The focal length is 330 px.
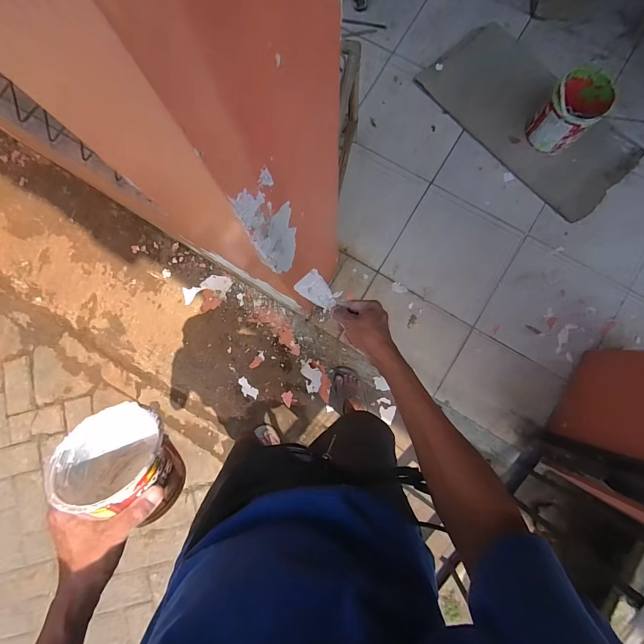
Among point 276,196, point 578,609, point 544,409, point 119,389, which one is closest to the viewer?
point 578,609

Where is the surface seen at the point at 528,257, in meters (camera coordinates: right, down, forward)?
(0.790, -0.246, 1.246)

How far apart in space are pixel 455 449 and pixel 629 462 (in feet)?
2.63

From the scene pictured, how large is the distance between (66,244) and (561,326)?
2.05 metres

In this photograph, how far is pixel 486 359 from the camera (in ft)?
3.98

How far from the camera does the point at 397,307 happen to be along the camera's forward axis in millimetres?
1237

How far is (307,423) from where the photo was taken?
1260 mm

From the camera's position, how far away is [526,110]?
51.27 inches

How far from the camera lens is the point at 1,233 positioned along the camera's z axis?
1.45 m

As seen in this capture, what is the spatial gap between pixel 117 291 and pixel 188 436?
0.68 meters

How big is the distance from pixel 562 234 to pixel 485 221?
12.14 inches

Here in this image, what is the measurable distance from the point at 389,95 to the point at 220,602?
1619 mm

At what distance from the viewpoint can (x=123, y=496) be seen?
297 mm

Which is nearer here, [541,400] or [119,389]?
[541,400]

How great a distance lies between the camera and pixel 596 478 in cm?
82.6

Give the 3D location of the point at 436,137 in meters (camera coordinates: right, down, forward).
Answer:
(0.458, -0.739, 1.305)

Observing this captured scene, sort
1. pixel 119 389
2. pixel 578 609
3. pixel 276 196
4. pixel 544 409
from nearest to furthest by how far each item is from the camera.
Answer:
pixel 578 609 → pixel 276 196 → pixel 544 409 → pixel 119 389

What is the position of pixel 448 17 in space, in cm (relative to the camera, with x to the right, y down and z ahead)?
(52.3, -126.0, 135.0)

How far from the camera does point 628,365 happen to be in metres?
1.01

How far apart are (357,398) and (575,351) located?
80.7cm

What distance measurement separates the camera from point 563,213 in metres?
1.29

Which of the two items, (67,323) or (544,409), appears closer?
(544,409)

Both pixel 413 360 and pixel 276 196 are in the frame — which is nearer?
pixel 276 196
